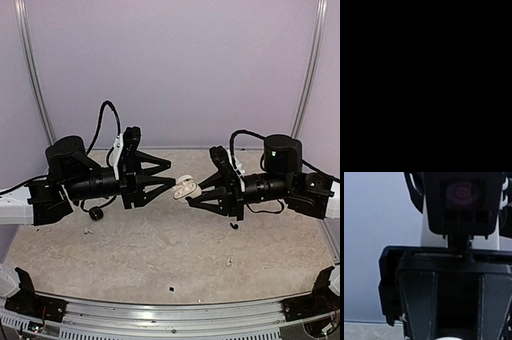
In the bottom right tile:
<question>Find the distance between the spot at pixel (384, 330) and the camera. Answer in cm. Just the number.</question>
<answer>68.9</answer>
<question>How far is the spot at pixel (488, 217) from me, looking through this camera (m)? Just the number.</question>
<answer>0.141</answer>
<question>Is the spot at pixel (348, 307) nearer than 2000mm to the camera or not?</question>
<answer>Yep.</answer>
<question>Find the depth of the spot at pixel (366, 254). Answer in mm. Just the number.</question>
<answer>733</answer>
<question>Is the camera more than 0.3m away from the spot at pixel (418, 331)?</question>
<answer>Nope.</answer>
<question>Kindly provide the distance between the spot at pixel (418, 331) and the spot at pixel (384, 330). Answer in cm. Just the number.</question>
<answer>57.2</answer>
